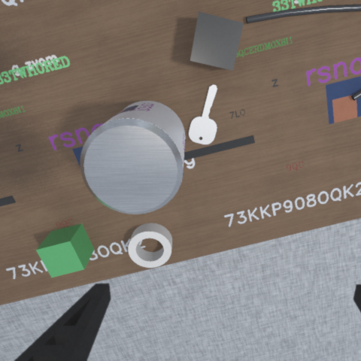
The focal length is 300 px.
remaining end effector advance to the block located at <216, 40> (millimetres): 192
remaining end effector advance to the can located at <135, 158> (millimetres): 120
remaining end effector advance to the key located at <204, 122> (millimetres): 229
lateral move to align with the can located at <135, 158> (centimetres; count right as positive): -6
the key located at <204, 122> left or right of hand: left
